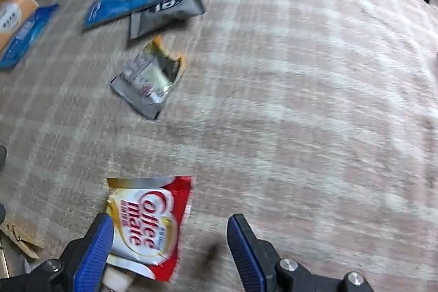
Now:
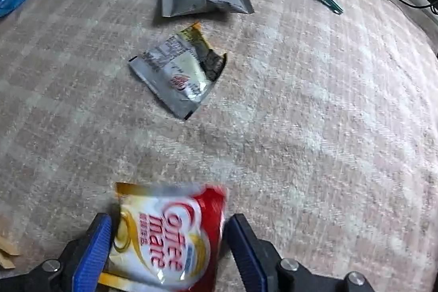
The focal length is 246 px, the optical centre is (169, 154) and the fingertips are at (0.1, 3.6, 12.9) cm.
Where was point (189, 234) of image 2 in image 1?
[161, 216]
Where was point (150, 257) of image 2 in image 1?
[130, 236]
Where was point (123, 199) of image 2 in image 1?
[112, 191]
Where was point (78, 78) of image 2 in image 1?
[75, 104]
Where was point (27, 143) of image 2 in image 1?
[44, 162]
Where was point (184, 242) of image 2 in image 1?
[157, 223]
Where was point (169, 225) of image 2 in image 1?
[144, 210]
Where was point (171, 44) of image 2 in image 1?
[138, 60]
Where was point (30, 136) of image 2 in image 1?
[45, 157]
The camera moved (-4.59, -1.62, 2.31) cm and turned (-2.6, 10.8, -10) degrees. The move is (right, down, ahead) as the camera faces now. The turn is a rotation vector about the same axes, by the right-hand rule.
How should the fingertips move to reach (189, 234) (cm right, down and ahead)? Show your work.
In image 1: (161, 216)
Lens distortion: small
Corrected for the turn = (161, 216) rotated by (2.6, -10.8, 10) degrees = (104, 199)
Parallax in x = 104 - 189 = -85 px
Pixels from centre = 104 - 169 = -65 px
Depth = (focal length × move right - pixels from centre × move ahead) / parallax = (246 × (-4.59) - (-65) × 2.31) / (-85) = (-1129.14 - (-150.15)) / (-85) = -978.99 / (-85) = 11.5 cm
Right of the camera ≈ 1.0 cm
Down from the camera ≈ 3.9 cm
Offset = (right, down, depth) - fingertips = (1.0, 3.9, 11.5) - (0.1, 3.6, 12.9) = (0.9, 0.3, -1.4) cm
Between the fingers? yes
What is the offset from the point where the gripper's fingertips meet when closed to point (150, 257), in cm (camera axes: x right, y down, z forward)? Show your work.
In image 1: (130, 236)
Lens distortion: small
Corrected for the turn = (130, 236) rotated by (2.6, -10.8, 10) degrees = (68, 215)
Parallax in x = 68 - 150 = -82 px
Pixels from centre = 68 - 169 = -101 px
Depth = (focal length × move right - pixels from centre × move ahead) / parallax = (246 × (-4.59) - (-101) × 2.31) / (-82) = (-1129.14 - (-233.31)) / (-82) = -895.83 / (-82) = 10.9 cm
Right of the camera ≈ -0.9 cm
Down from the camera ≈ 4.9 cm
Offset = (right, down, depth) - fingertips = (-0.9, 4.9, 10.9) - (0.1, 3.6, 12.9) = (-1.0, 1.3, -2.0) cm
Between the fingers? yes
